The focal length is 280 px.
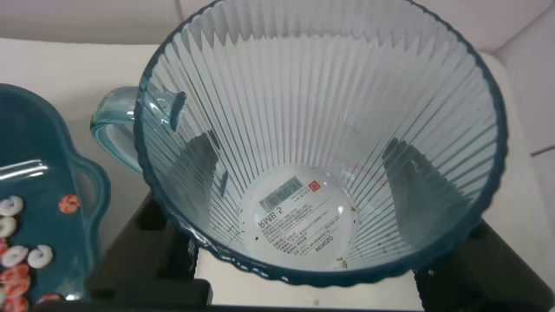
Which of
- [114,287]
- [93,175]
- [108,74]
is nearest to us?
[114,287]

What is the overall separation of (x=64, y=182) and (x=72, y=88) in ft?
0.335

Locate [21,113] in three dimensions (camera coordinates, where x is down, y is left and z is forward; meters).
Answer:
(-0.034, 0.189, 0.207)

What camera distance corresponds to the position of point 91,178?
0.181m

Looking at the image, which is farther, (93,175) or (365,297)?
(365,297)

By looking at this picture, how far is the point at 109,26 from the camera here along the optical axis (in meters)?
0.337

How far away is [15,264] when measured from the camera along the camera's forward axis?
8.60 inches

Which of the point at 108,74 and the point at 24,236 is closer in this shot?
the point at 24,236

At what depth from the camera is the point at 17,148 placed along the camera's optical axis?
0.240 m

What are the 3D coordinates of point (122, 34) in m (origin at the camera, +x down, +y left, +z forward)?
(-0.154, 0.188, 0.344)

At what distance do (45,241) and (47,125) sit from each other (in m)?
0.104

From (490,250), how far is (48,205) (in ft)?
1.006

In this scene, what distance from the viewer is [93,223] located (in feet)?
0.567

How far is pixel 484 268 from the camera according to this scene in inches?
2.76

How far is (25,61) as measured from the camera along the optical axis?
11.47 inches

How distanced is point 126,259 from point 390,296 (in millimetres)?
259

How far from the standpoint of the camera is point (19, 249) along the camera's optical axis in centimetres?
22.4

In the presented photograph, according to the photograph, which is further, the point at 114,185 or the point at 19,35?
the point at 19,35

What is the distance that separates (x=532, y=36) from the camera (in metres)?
0.323

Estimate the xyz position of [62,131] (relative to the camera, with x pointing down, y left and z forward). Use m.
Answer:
(-0.019, 0.142, 0.185)

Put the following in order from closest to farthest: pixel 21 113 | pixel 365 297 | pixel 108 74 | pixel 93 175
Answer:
pixel 93 175 → pixel 21 113 → pixel 365 297 → pixel 108 74

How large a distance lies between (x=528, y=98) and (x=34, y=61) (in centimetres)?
54.7

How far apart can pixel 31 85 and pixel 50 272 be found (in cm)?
18.8
